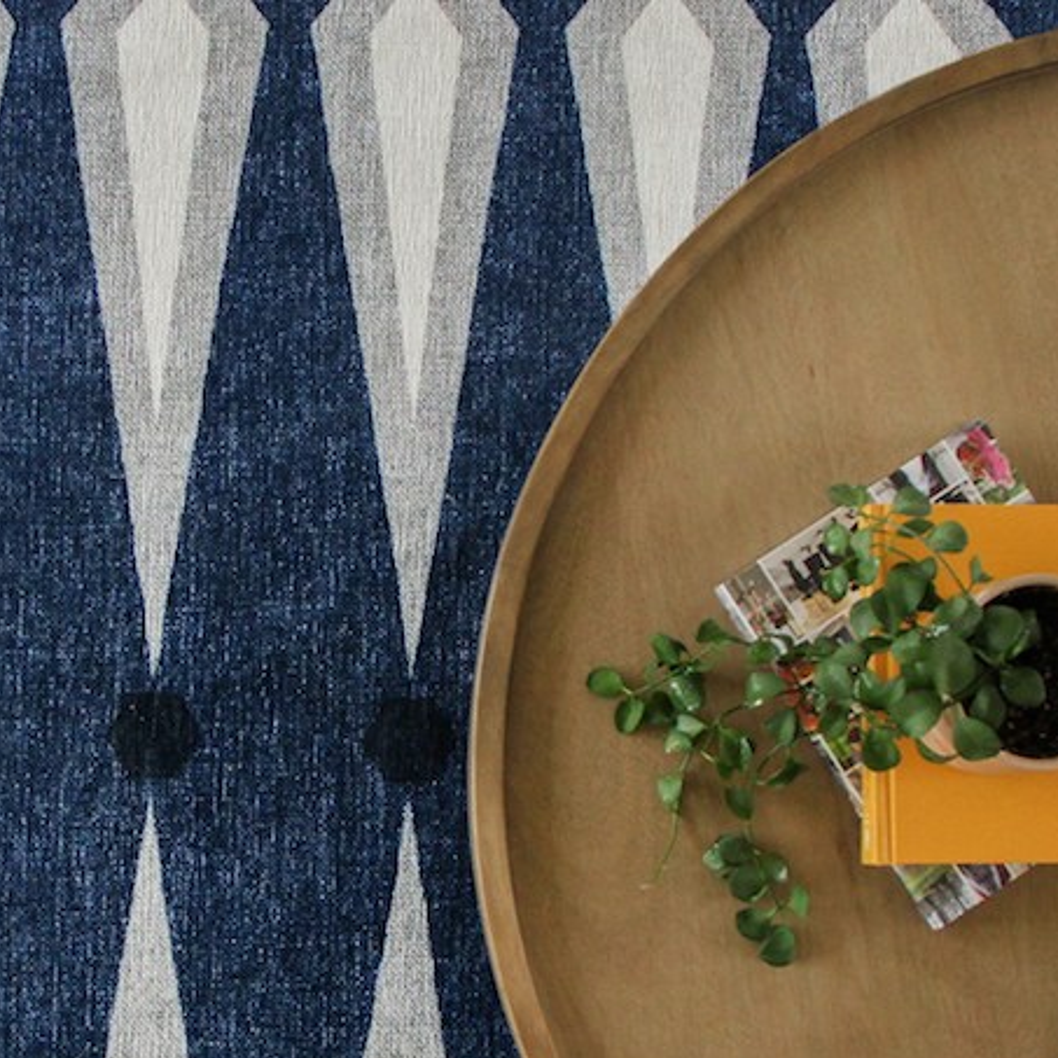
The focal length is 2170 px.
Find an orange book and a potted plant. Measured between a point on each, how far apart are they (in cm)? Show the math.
Orange book: pixel (998, 799), depth: about 125.9 cm
Potted plant: pixel (872, 687), depth: about 119.9 cm
Difference in the image plane: about 10.9 cm
Depth difference = 125.9 - 119.9 = 6.0 cm
Total distance = sqrt(difference in the image plane^2 + depth difference^2) = sqrt(10.9^2 + 6.0^2) = 12.4 cm
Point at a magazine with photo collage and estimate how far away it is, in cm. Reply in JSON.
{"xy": [818, 613], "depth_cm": 130.6}
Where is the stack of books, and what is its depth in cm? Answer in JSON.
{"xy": [930, 797], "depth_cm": 126.3}
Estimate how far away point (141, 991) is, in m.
1.765
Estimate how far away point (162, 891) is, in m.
1.769
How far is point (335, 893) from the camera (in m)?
1.767
